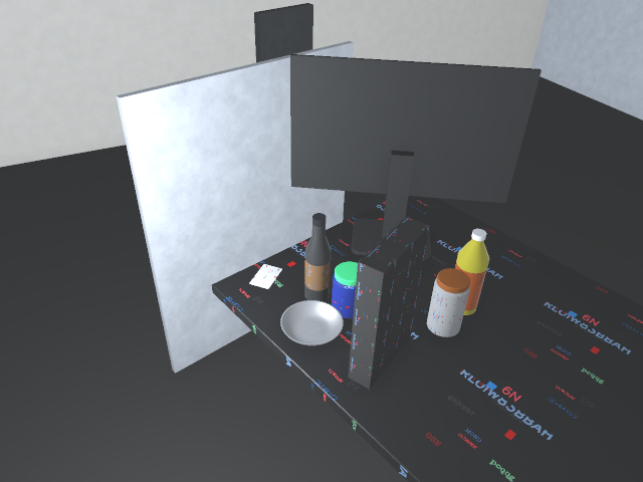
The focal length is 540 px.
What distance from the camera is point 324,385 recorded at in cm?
110.6

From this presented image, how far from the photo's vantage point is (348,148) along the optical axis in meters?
1.365

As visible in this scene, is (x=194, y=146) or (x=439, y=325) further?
(x=194, y=146)

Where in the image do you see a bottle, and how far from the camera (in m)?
(317,261), 1.227 m

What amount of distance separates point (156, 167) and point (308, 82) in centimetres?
50.1

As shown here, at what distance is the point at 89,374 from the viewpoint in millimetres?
1912

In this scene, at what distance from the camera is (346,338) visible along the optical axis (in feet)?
3.973

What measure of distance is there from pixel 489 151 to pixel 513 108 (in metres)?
0.116

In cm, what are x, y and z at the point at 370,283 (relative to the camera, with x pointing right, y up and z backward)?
(8.6, -7.5, -94.9)

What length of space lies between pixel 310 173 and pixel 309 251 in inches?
11.04

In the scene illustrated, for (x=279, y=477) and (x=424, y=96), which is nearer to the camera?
(x=424, y=96)

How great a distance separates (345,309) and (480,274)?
0.316m

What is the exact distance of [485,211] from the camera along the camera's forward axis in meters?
2.846

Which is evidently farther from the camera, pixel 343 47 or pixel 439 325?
pixel 343 47

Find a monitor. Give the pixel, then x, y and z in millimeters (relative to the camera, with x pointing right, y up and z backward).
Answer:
[406, 132], at (208, 267, -1323)

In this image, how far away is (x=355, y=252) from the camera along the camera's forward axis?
1.460m

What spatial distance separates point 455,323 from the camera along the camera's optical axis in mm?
1194

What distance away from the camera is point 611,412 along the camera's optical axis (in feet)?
3.511

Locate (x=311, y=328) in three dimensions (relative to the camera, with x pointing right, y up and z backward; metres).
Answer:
(-0.022, -0.200, -1.228)

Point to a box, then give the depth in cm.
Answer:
(386, 299), 98.0 cm
